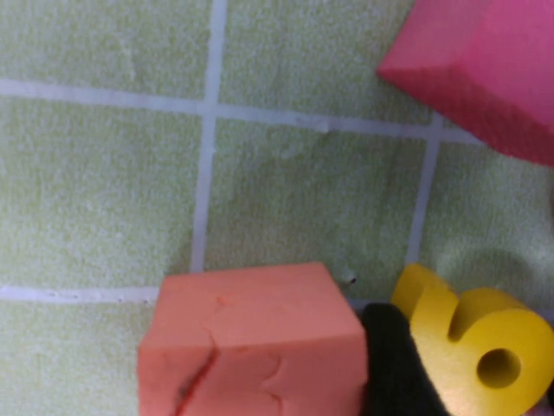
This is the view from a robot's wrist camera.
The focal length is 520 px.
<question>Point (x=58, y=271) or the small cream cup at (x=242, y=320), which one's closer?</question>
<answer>not in the image</answer>
